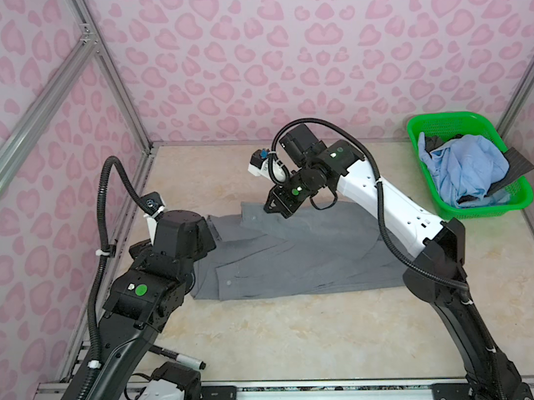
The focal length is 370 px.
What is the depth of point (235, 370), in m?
0.800
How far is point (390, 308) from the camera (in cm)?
87.8
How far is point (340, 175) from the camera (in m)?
0.623
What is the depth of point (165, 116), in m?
1.181
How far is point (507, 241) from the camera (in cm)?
99.9
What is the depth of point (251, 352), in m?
0.823
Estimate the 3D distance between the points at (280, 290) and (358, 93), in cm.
62.0
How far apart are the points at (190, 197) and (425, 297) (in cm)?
73.6
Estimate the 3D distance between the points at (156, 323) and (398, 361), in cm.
55.7
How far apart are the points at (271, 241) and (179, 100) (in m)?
0.523
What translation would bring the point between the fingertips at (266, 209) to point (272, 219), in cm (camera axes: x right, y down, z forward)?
1.3, 2.4, 2.1
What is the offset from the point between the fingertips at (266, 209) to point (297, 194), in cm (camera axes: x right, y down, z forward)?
7.3, -4.0, -9.4
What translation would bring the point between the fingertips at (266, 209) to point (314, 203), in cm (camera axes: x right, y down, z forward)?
10.8, -2.0, -7.5
